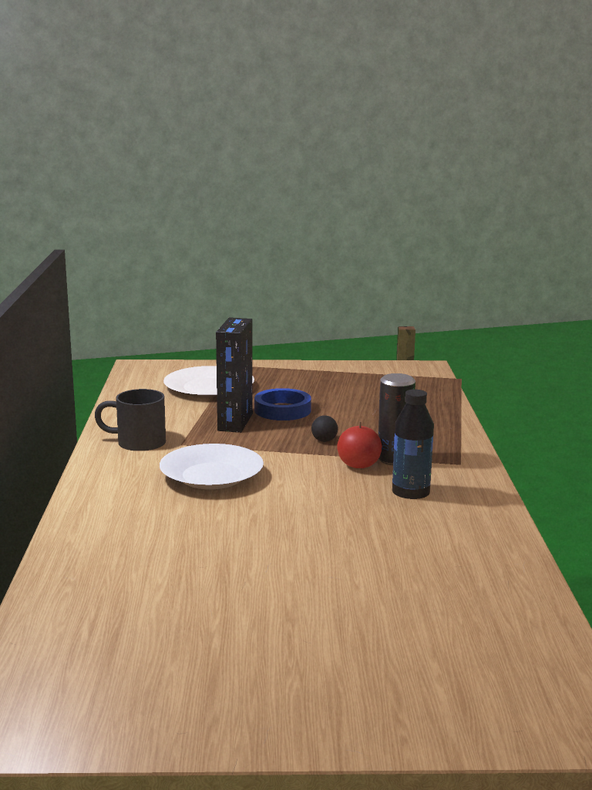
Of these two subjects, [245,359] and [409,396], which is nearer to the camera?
[409,396]

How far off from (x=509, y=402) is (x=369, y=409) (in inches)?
100.73

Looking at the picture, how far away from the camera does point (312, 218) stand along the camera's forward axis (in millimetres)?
4850

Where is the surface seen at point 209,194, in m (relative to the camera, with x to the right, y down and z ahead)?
(-0.396, -0.918, 4.665)

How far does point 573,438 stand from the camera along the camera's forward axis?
386.7 cm

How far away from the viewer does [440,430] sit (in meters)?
1.707

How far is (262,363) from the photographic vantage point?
80.36 inches

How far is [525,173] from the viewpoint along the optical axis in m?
5.105

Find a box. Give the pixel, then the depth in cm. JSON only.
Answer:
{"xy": [234, 374], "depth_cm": 165.3}

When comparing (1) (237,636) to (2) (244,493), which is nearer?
(1) (237,636)

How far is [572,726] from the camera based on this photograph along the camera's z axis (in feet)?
3.205

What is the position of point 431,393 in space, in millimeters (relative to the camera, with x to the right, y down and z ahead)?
(250, -4, 1884)

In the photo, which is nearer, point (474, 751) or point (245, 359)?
point (474, 751)

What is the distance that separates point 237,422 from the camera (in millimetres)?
1680

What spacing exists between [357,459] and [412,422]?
0.139m

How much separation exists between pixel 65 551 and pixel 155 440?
348 millimetres

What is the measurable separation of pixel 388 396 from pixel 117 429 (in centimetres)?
44.0

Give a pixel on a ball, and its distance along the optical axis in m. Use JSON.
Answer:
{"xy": [324, 428], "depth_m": 1.627}

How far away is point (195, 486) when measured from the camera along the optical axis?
4.823 feet
